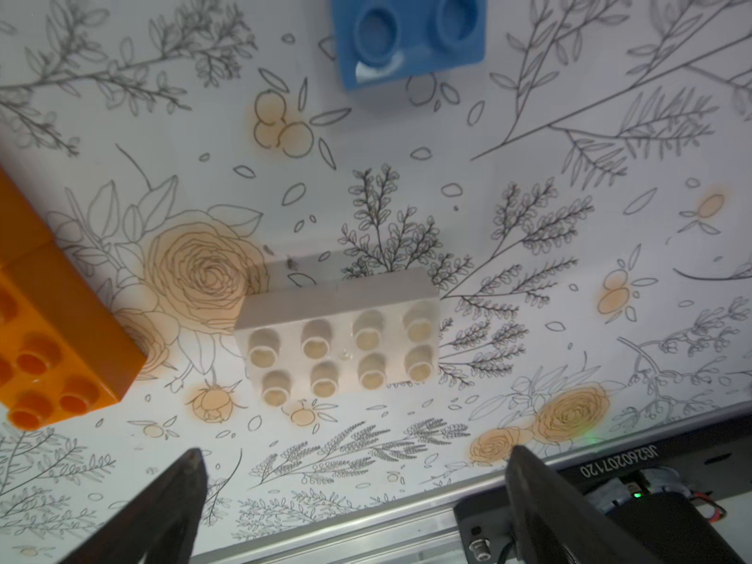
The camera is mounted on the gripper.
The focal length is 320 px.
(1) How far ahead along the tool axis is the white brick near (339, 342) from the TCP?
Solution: 1.8cm
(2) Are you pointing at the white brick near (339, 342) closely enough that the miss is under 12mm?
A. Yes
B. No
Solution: B
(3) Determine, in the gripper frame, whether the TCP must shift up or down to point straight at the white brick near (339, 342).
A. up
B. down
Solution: A
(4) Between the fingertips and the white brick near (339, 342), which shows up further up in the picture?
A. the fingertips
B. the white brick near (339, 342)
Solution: B
